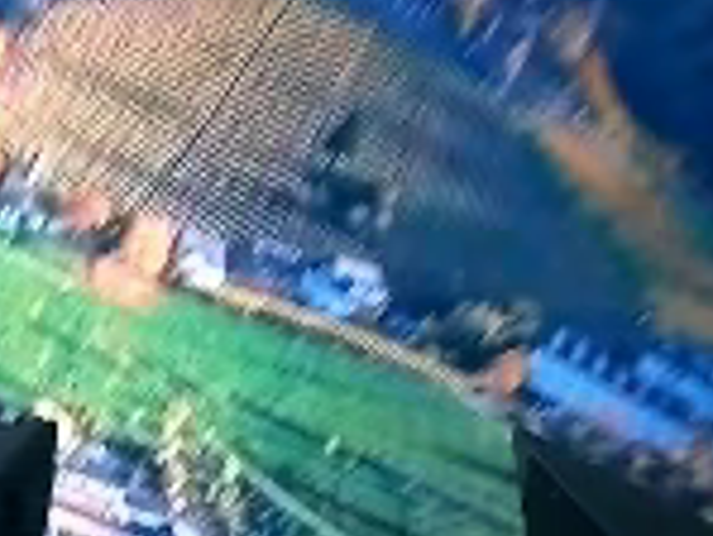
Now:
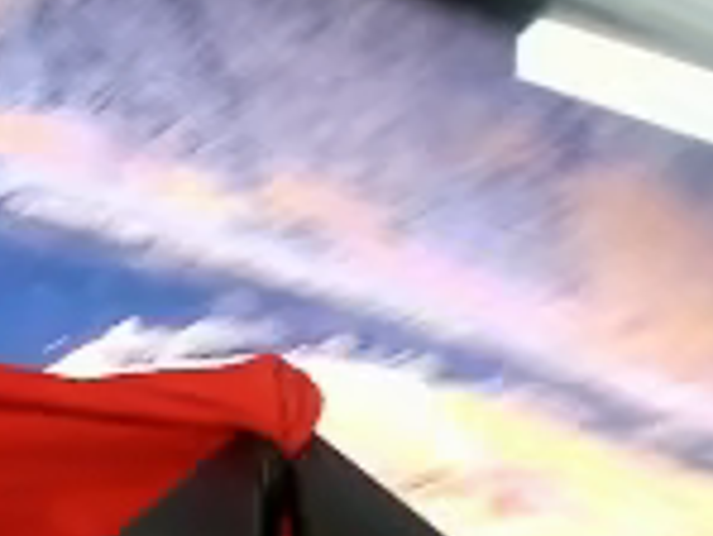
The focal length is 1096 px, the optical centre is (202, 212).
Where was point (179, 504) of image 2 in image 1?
on the gripper
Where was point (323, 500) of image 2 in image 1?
on the gripper
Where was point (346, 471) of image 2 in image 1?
on the gripper
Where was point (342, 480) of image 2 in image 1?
on the gripper
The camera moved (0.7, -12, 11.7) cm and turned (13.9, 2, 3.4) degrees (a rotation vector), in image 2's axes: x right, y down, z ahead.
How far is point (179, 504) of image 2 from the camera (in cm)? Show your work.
Same point in image 1: it moves with the camera, so can't triangulate
Depth ≈ 12.7 cm
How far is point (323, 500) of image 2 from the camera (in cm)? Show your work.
Same point in image 1: it moves with the camera, so can't triangulate
Depth ≈ 13.2 cm
